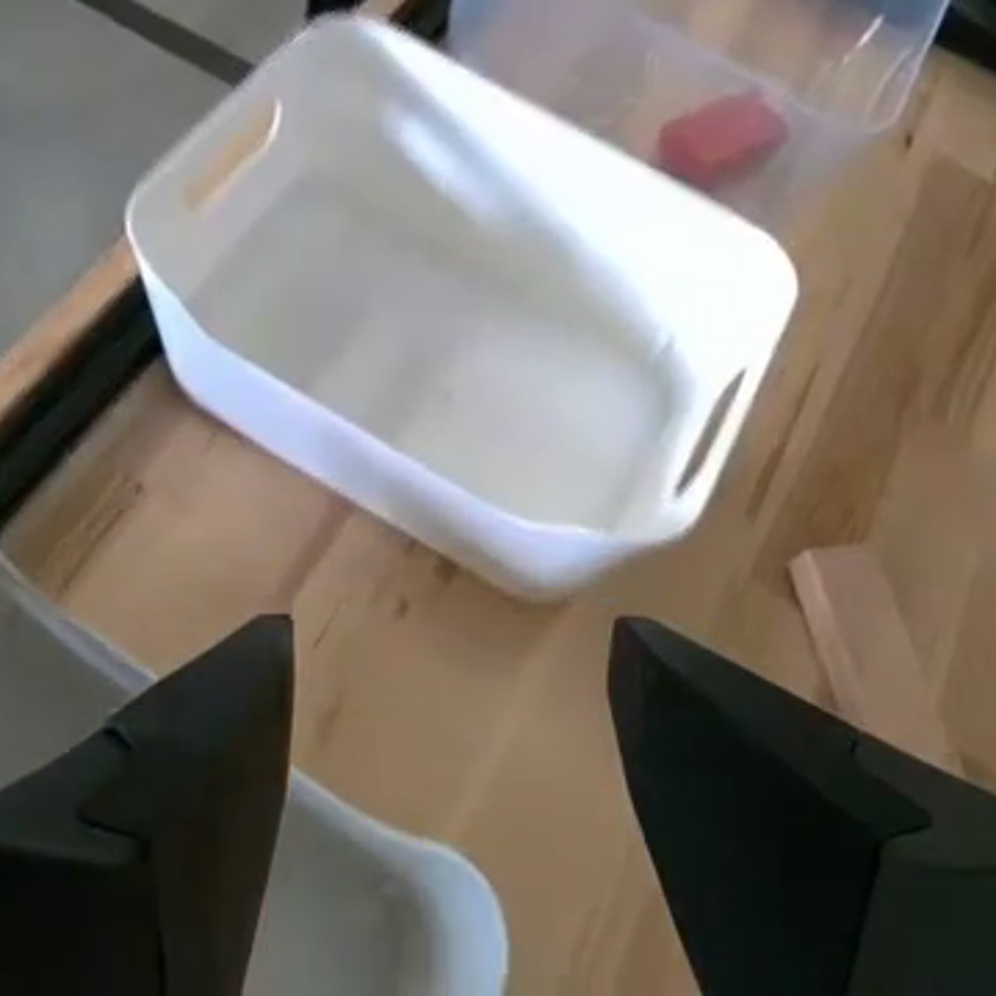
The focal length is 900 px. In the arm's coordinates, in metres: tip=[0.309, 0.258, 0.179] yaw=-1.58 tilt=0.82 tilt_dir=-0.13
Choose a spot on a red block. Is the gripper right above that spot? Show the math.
Red block: pixel (720, 139)
Going straight down, the gripper lands at: (357, 816)
Error right in the picture ≈ 0.151 m
Error up in the picture ≈ 0.275 m
Picture right, in the arm's axes = (cos(yaw), sin(yaw)) = (cos(-1.58), sin(-1.58)) = (-0.009, -1.000)
Picture up, in the arm's axes = (-sin(yaw), cos(yaw)) = (1.000, -0.009)
Move = error right × picture right + error up × picture up = 0.151 × (-0.009, -1.000) + 0.275 × (1.000, -0.009) = (0.274, -0.153) m
New position = tip + move = (0.309, 0.258) + (0.274, -0.153) = (0.583, 0.105) m
Length of the move = √(0.274² + (-0.153)²) = 0.314 m
Lined up (within 0.02 m)? 0.314 ≥ 0.02, so no
